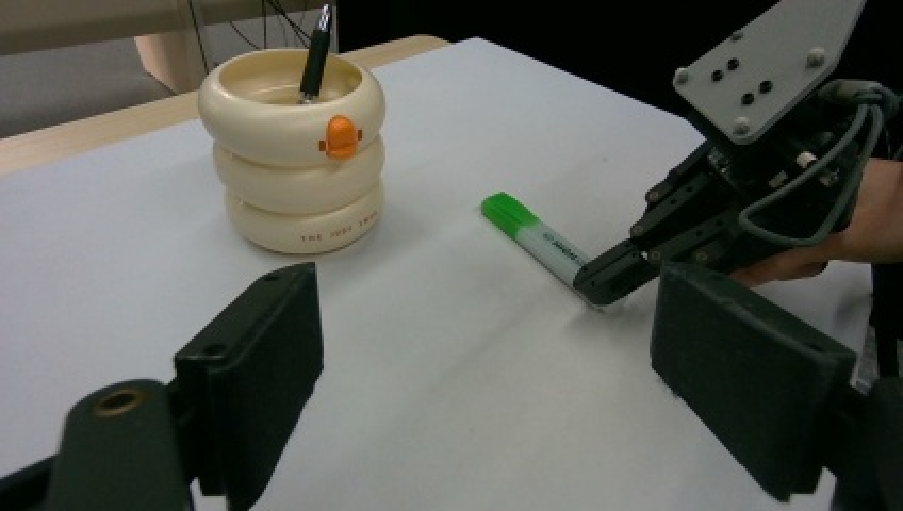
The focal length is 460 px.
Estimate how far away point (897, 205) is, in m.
0.211
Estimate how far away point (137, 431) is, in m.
0.055
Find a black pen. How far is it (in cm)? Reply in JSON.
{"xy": [318, 50], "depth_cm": 26.3}
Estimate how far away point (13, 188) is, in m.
0.312
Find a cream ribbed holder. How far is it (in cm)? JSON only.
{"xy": [299, 154], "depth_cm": 23.8}
